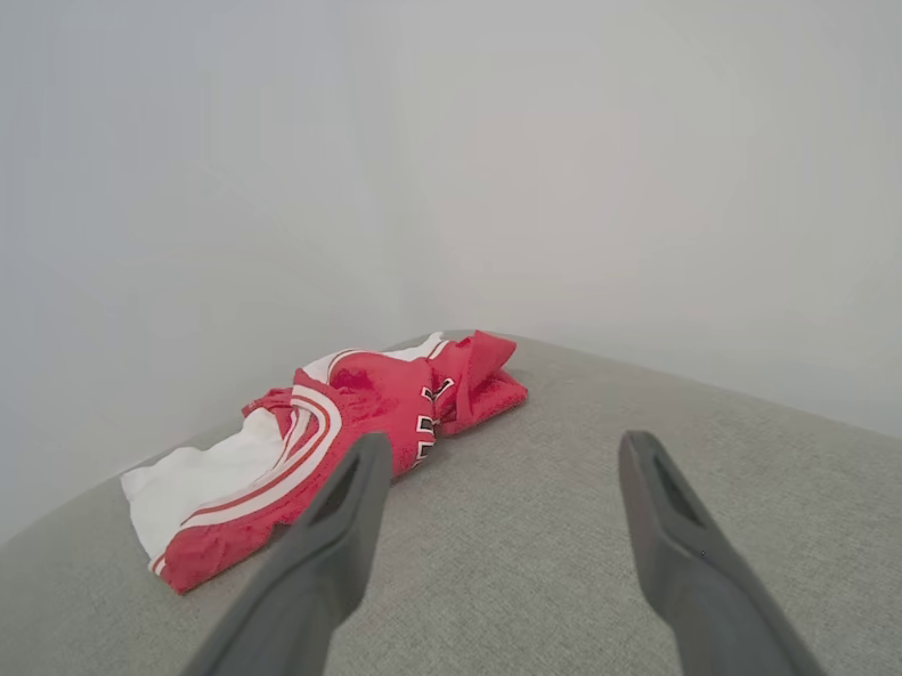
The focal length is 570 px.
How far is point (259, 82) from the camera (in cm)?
86.7
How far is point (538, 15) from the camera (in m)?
0.564
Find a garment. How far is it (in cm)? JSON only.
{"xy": [214, 495], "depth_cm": 37.7}
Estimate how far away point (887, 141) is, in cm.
39.9
